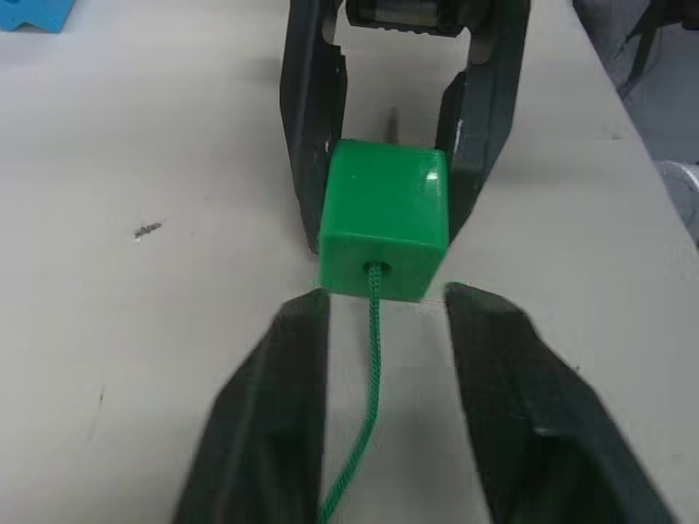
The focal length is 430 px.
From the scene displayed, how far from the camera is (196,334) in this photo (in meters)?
0.108

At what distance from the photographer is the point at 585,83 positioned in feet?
0.544

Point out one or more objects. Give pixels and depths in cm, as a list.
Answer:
- green cube (384, 221): 9.3 cm

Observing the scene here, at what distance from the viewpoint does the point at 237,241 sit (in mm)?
122

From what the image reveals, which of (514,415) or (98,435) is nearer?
(514,415)

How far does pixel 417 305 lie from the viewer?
0.374 feet

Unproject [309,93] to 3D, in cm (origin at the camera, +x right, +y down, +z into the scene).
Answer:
(-1.0, -4.0, 10.3)

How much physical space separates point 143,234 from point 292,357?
76 millimetres

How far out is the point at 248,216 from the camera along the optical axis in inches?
4.98

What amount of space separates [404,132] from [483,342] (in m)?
0.085

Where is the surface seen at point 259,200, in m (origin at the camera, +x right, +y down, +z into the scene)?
(-0.027, -0.018, 0.129)

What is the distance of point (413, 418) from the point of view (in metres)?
0.097

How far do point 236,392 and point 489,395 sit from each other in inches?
1.60

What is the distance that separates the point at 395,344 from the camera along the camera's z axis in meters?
0.108

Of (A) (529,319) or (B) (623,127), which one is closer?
(A) (529,319)

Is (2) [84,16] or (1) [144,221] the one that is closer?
(1) [144,221]

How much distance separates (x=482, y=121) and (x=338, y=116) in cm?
3.6

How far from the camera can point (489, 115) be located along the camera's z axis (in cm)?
10.3
